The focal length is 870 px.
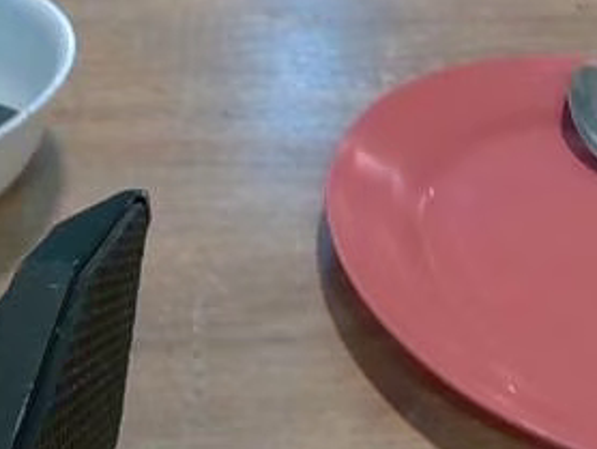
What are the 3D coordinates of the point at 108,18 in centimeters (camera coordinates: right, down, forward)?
(-9.0, -9.8, 40.5)

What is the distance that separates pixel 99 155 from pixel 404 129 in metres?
0.109

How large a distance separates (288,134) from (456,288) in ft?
0.330

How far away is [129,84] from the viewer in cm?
35.3

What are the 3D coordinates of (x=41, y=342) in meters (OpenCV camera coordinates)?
(-0.023, 0.010, 0.079)

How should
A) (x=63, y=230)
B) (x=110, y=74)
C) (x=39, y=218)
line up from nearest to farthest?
1. (x=63, y=230)
2. (x=39, y=218)
3. (x=110, y=74)

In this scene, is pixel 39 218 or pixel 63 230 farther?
pixel 39 218

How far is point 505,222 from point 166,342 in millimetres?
114

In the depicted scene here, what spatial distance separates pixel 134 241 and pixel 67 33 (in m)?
0.202

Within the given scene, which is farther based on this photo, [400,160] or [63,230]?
[400,160]

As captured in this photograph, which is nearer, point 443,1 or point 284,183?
point 284,183

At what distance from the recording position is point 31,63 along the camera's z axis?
0.307 m

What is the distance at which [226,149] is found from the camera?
316 millimetres

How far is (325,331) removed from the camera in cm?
24.6

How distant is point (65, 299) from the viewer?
84 mm

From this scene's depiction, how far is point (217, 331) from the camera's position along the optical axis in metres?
0.245

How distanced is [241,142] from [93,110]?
62 mm

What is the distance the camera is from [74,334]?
81 mm

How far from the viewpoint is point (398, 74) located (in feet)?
1.212

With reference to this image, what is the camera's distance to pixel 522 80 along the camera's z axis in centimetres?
33.8

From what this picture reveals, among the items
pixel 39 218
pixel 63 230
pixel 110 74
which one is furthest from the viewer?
pixel 110 74

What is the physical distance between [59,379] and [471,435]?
16.3 cm

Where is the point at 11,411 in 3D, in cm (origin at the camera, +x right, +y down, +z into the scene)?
(-2.3, 1.5, 7.2)
